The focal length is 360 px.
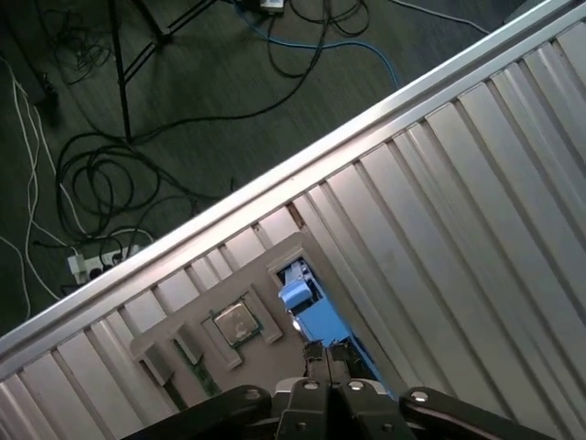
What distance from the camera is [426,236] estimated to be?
368mm

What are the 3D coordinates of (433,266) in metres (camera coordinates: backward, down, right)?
(-0.368, 0.042, 0.143)

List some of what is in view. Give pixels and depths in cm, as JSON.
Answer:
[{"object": "grey fixture plate", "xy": [274, 258], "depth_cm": 35.7}, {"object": "processor chip", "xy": [237, 322], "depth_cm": 34.4}, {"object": "disk", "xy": [322, 325], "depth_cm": 20.6}]

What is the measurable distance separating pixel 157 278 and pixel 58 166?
108.1cm

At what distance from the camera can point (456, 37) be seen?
48.13 inches

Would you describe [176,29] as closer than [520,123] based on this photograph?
No

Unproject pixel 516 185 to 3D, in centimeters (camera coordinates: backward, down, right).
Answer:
(-36.9, -4.0, 23.0)

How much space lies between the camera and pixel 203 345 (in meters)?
0.352

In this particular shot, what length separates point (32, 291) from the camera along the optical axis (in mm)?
1198

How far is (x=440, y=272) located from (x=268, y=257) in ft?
0.578

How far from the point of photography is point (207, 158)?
119.9 centimetres

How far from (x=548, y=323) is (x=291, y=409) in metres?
0.385

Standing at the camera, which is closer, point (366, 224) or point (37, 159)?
point (366, 224)

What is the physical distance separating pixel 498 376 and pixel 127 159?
1.181 m

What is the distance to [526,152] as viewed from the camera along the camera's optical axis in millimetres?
370

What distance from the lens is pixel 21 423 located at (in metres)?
0.361

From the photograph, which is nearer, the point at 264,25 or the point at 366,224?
the point at 366,224

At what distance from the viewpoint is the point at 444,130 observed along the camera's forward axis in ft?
1.205
